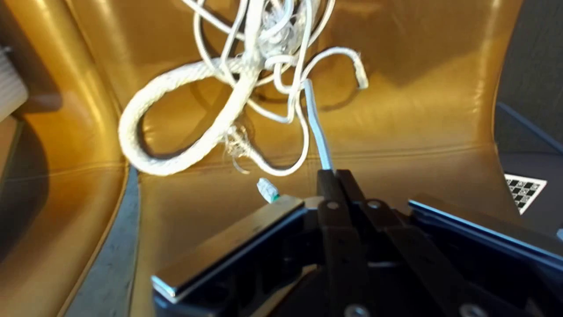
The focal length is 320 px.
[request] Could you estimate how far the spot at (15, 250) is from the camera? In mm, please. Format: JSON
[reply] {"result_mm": 329}
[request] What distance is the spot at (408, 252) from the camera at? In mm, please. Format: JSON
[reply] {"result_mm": 92}
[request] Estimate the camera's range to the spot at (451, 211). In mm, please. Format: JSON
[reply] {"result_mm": 121}
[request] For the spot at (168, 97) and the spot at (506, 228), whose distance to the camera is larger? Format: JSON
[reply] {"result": "spot at (168, 97)"}
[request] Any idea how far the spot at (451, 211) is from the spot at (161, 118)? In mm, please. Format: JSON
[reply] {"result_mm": 327}
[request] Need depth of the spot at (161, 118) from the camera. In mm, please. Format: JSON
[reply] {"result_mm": 370}
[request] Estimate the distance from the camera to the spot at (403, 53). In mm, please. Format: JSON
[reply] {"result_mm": 342}
